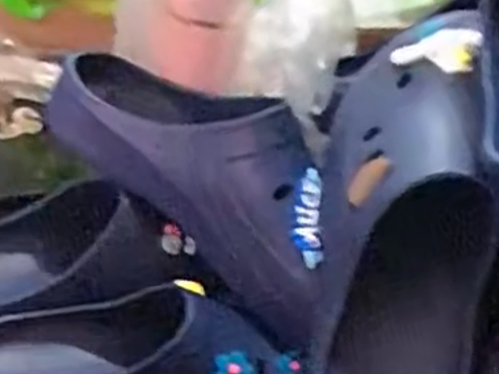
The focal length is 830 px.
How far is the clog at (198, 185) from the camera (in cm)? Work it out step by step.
Endpoints: (65, 61), (316, 293)
Actual span: about 23.6 cm
Span in the image = sqrt((316 - 65)^2 + (293 - 61)^2) = 342 px
Depth = focal length * actual span / span in the image = 830 * 23.6 / 342 = 57.3 cm
